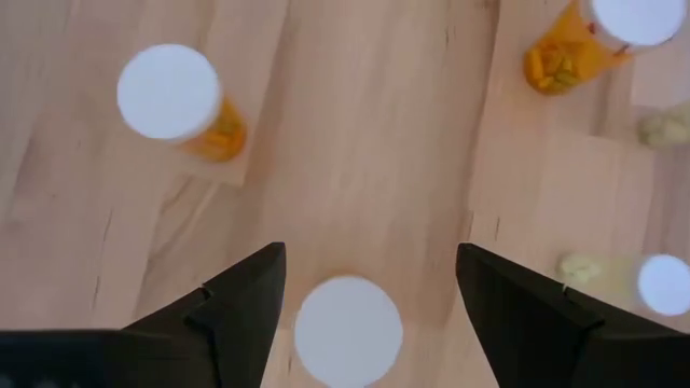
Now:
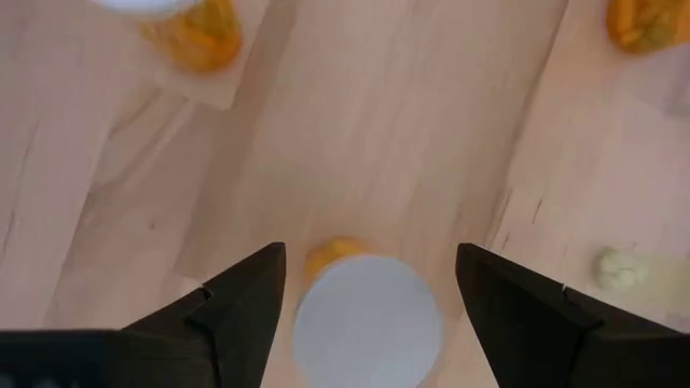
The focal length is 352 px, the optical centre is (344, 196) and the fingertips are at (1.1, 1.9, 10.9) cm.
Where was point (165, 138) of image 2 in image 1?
[199, 211]
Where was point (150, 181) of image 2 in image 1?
[191, 244]
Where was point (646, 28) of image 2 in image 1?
[555, 75]
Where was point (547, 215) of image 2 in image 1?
[506, 230]
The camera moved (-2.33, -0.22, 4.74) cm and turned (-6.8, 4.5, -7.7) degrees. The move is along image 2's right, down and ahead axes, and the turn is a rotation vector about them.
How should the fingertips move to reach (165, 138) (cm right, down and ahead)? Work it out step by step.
Same point in image 1: (199, 211)
Lens distortion: small
With the camera's turn undone = (199, 211) rotated by (6.8, -4.5, 7.7) degrees = (167, 147)
Parallax in y = 147 - 138 = 9 px, too small to triangulate
Depth: about 15.5 cm
Right of the camera = (x - centre x) * depth / focal length = (165 - 344) * 15.5 / 352 = -7.9 cm
Down from the camera = (y - centre y) * depth / focal length = (138 - 196) * 15.5 / 352 = -2.6 cm
Offset = (right, down, depth) - fingertips = (-7.9, -2.6, 15.5) - (1.1, 1.9, 10.9) = (-9.0, -4.5, 4.6) cm
Between the fingers? no
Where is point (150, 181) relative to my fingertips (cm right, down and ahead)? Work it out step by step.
Same point in image 1: (191, 244)
Lens distortion: small
With the camera's turn undone = (191, 244) rotated by (6.8, -4.5, 7.7) degrees = (155, 180)
Parallax in x = 155 - 150 = 5 px, too small to triangulate
Depth: about 15.5 cm
Right of the camera = (x - centre x) * depth / focal length = (150 - 344) * 15.5 / 352 = -8.5 cm
Down from the camera = (y - centre y) * depth / focal length = (181 - 196) * 15.5 / 352 = -0.7 cm
Offset = (right, down, depth) - fingertips = (-8.5, -0.7, 15.5) - (1.1, 1.9, 10.9) = (-9.6, -2.6, 4.6) cm
Between the fingers? no
